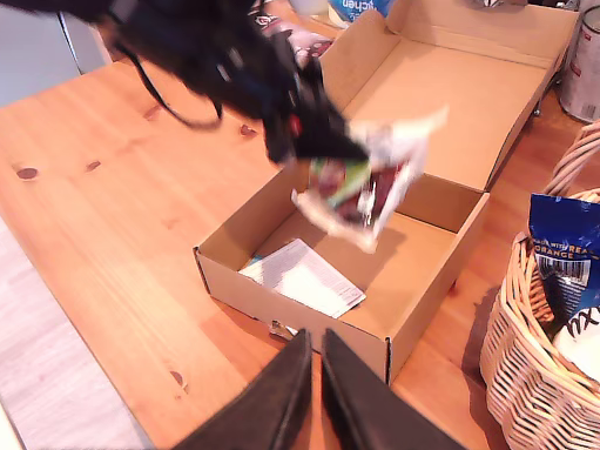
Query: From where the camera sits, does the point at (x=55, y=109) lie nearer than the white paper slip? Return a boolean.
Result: false
